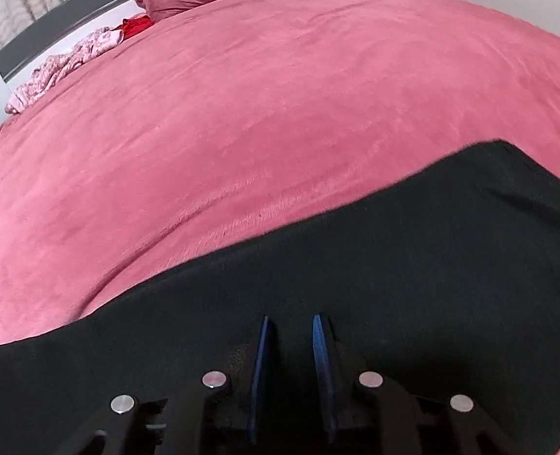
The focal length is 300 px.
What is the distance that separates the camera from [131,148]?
0.300m

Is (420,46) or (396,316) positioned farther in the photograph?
(420,46)

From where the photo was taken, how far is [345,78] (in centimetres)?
30.5

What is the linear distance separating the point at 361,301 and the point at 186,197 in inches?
6.26

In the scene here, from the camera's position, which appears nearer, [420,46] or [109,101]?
[420,46]

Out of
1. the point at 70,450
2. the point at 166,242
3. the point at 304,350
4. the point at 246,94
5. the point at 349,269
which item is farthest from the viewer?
the point at 246,94

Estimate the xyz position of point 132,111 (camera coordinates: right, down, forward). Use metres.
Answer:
(-0.210, -0.168, 0.371)

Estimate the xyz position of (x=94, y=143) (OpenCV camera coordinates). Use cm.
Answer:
(-25.4, -11.9, 34.4)

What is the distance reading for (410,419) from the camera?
0.058 metres

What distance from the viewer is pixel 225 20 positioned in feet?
2.186

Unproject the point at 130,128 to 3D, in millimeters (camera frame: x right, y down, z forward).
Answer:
(-192, -130, 338)

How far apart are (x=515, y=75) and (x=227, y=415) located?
0.499 meters

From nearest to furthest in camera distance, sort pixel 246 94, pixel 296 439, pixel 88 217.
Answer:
1. pixel 296 439
2. pixel 88 217
3. pixel 246 94

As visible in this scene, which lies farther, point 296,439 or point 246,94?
point 246,94

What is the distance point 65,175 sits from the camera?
1.036ft

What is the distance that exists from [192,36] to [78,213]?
0.584 meters

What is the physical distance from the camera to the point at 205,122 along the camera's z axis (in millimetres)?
294

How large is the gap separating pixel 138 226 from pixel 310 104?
0.635 ft

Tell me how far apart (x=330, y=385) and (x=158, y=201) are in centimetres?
20.4

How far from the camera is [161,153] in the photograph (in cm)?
27.6

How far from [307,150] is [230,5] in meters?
1.012

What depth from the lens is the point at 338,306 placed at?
128 millimetres

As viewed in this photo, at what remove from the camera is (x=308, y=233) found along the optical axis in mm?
156
